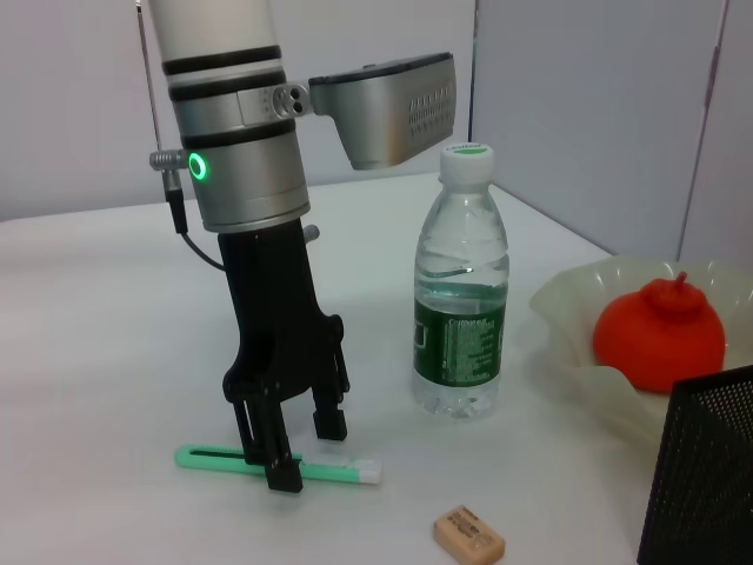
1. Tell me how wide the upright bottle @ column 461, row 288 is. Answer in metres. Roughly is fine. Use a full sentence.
To grasp the upright bottle @ column 461, row 288, the gripper must open about 0.06m.
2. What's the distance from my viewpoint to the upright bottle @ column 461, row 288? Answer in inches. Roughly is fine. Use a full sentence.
Relative to the camera, the upright bottle @ column 461, row 288 sits at a depth of 17in.
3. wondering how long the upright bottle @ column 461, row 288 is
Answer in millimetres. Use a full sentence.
The maximum extent of the upright bottle @ column 461, row 288 is roughly 178mm.
